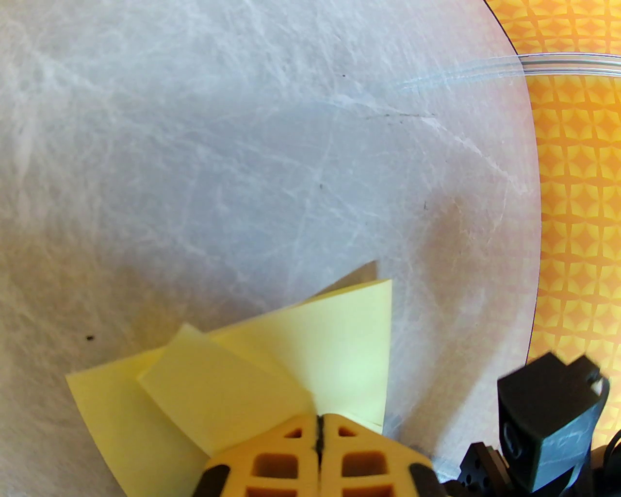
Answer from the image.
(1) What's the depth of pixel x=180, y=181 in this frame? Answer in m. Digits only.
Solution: 0.061
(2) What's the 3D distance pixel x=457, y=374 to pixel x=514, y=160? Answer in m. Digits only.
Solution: 0.223
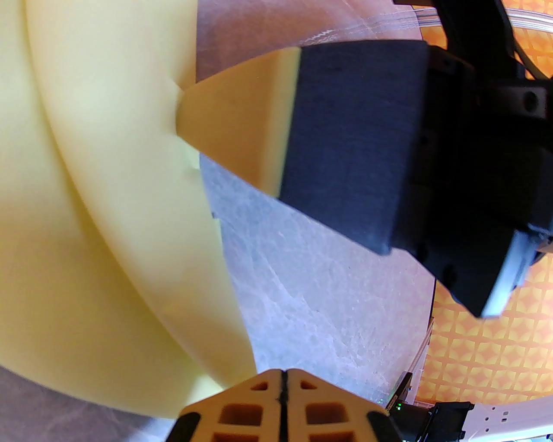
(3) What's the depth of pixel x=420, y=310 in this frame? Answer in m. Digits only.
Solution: 0.422
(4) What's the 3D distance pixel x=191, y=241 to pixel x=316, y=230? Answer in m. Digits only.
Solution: 0.077
